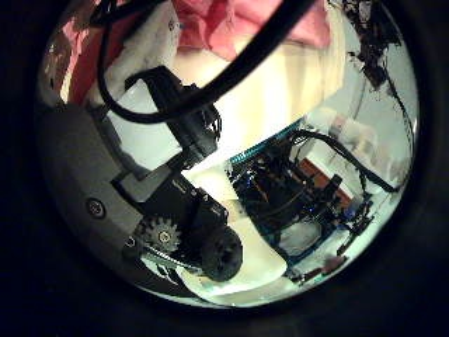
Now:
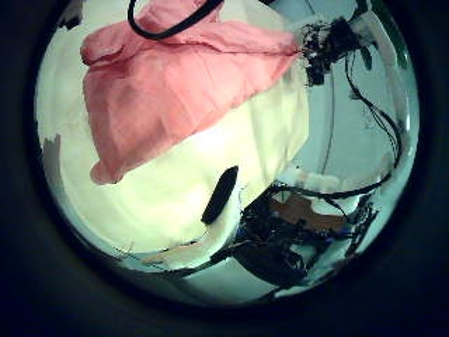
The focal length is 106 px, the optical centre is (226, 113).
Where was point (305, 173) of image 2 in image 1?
[342, 117]
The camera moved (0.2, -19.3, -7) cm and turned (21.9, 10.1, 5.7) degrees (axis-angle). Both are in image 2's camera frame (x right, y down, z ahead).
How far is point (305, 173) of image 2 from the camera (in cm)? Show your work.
Same point in image 1: (342, 117)
Lens distortion: too large to triangulate
Depth ≈ 36.7 cm
